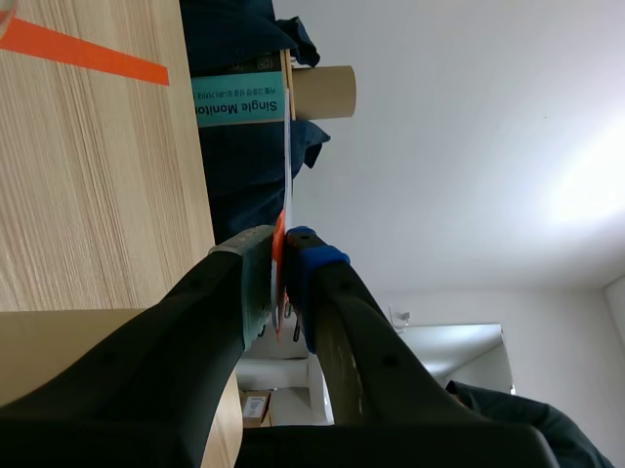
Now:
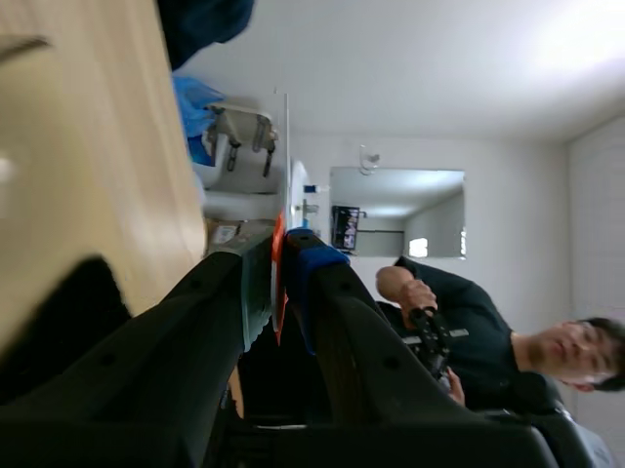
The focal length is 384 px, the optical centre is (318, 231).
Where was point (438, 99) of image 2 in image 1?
[461, 256]
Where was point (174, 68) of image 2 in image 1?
hidden
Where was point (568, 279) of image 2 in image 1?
out of view
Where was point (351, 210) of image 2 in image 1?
hidden
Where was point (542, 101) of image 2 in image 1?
[564, 251]
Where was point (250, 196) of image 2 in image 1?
[280, 362]
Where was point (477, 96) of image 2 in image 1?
[498, 250]
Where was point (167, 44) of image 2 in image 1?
[216, 241]
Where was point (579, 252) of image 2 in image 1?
out of view
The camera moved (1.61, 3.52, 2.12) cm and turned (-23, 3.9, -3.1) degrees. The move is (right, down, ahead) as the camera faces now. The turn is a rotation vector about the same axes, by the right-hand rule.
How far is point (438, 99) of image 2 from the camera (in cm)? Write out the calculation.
Same point in image 1: (461, 256)
Lens distortion: small
With the camera's turn undone = (461, 256) rotated by (23, -3.9, 3.1) degrees = (441, 106)
Disparity in y = 106 - 99 = 7 px, too small to triangulate
Depth by eye ~ 189.0 cm
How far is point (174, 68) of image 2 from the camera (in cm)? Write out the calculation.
Same point in image 1: hidden, so can't triangulate
Depth by eye ~ 60.4 cm
